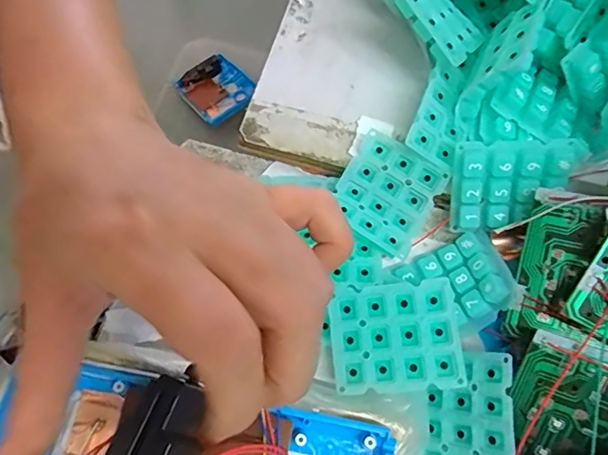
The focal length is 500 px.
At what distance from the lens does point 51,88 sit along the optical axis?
199 millimetres

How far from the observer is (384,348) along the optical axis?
238 millimetres

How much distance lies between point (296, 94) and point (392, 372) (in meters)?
0.167

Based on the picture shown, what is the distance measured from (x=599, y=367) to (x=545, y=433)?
0.038 meters

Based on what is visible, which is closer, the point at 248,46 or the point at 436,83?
the point at 436,83

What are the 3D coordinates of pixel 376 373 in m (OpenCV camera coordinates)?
(0.034, 0.069, 0.235)

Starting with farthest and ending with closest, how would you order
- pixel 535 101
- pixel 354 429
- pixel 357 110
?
1. pixel 357 110
2. pixel 535 101
3. pixel 354 429

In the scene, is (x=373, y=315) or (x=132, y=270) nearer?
(x=132, y=270)

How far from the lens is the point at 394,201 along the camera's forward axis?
26.8 centimetres

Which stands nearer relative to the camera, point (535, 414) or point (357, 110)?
point (535, 414)

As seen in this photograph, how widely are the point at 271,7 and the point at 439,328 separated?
79.5cm

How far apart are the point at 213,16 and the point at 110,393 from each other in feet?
2.971

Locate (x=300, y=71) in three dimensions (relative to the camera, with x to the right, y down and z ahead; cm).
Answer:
(-0.2, -9.6, 30.5)

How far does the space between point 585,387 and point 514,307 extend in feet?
0.146

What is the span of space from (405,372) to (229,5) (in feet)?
2.912

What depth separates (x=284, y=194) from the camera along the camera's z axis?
19.3cm

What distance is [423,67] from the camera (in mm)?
306

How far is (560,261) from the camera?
23.5cm

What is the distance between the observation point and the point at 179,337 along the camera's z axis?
0.452ft

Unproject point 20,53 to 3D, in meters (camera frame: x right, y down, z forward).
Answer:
(-0.117, -0.072, 0.204)

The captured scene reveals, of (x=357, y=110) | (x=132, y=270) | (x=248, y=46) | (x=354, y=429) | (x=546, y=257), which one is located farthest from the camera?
(x=248, y=46)

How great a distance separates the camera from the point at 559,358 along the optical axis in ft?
0.693

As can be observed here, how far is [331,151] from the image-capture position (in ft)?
0.927
